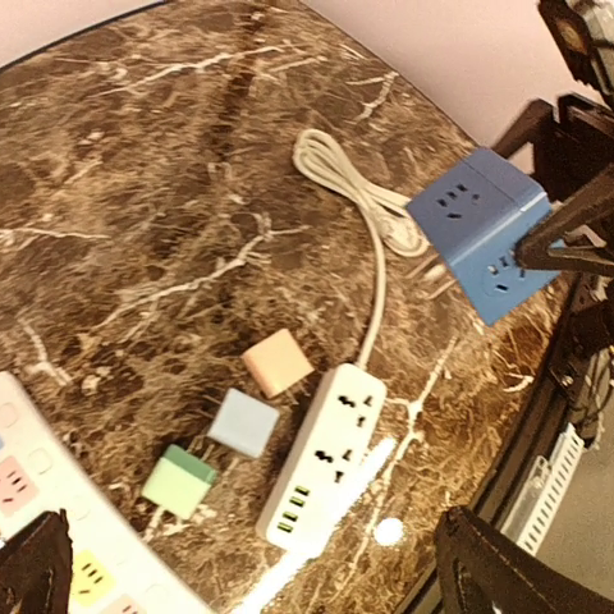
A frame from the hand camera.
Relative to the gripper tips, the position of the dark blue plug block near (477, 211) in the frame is higher.
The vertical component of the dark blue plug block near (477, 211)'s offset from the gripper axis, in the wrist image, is 2 in up.
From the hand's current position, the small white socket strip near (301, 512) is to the right.
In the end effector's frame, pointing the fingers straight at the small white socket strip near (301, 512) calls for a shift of 1 in right and 7 in down.
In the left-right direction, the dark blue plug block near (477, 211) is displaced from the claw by 4 in right.
